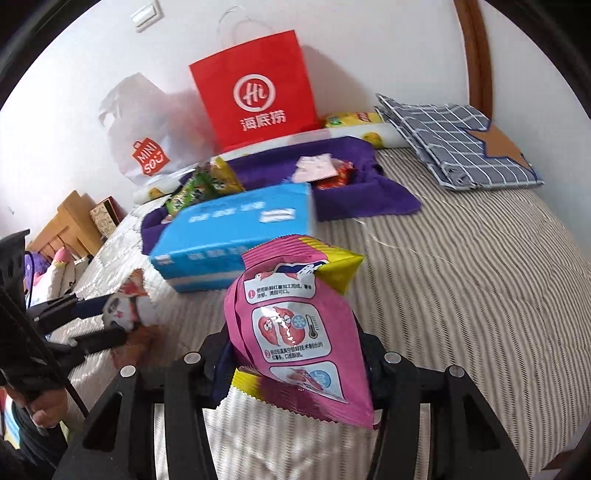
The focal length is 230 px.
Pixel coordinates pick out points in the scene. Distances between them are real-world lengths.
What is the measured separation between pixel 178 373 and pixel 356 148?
1.207 feet

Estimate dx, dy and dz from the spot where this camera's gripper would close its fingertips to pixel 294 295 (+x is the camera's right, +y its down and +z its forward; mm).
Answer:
(0, -21, -44)

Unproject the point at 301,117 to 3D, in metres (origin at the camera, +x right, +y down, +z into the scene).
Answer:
(0.018, -0.280, 0.400)

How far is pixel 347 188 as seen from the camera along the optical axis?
229 mm

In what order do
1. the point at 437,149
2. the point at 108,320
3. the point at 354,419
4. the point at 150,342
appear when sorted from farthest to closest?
the point at 437,149 → the point at 150,342 → the point at 108,320 → the point at 354,419

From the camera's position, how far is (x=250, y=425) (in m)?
0.119

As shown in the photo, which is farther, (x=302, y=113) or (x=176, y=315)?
(x=302, y=113)

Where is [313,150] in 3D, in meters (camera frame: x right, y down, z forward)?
(0.038, -0.192, 0.383)

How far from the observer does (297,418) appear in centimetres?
11.8

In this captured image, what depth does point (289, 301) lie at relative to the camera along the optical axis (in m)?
0.084

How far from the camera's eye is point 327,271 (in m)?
0.098

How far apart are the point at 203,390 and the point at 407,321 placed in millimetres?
143

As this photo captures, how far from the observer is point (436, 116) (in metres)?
0.348

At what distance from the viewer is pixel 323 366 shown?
2.79 inches

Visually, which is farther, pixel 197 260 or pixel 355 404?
pixel 197 260

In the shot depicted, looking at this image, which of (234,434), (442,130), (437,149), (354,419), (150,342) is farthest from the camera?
(442,130)

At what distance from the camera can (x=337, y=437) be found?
10.4 centimetres

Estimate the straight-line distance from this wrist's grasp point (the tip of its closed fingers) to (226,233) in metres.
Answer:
0.090

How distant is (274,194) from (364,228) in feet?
0.336

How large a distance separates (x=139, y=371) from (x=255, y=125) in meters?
0.479

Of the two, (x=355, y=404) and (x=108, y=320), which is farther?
(x=108, y=320)

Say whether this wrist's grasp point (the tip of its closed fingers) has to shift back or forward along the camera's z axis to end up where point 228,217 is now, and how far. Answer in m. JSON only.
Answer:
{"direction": "forward", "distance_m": 0.064}

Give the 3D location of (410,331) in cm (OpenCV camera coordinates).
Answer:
(8.5, 5.5, 14.2)

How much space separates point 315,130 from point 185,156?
0.294 metres

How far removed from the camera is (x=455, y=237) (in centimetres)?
19.1

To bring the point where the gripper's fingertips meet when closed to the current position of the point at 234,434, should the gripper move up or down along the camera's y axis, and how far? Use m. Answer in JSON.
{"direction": "down", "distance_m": 0.084}

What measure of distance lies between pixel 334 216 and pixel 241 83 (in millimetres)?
350
